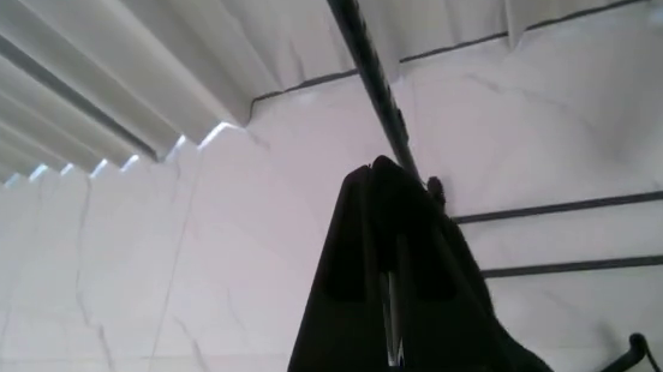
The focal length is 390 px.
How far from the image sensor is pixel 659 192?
814mm

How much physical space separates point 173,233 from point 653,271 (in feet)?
4.230

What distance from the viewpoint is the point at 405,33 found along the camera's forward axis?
3.923 ft

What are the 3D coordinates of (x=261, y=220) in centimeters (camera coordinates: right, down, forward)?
(-21.2, 10.4, 118.5)

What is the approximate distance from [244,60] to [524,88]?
0.870m

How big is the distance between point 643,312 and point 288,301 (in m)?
0.778

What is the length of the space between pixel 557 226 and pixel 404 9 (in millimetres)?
731

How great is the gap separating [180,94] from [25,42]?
16.68 inches

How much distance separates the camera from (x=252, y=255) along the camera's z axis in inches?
44.80

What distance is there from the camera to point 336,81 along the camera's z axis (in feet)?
4.393

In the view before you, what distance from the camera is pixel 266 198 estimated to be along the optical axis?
121.7 cm

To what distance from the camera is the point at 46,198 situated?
1.650 m

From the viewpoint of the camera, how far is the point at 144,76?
4.062 ft

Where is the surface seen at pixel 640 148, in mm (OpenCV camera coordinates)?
(718, -88, 875)

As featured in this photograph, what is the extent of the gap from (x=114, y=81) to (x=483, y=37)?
116.8 cm

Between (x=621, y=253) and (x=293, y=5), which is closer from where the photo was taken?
(x=621, y=253)

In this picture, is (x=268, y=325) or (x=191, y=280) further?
(x=191, y=280)

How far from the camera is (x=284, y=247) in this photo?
43.61 inches

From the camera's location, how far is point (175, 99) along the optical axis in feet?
4.336

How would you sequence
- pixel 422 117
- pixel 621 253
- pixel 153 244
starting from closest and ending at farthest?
pixel 621 253 → pixel 422 117 → pixel 153 244

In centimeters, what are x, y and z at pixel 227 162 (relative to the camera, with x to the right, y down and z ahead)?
(-35.7, -8.0, 135.4)

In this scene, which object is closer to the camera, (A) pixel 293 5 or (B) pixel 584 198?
(B) pixel 584 198

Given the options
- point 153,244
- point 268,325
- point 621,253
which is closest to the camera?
point 621,253
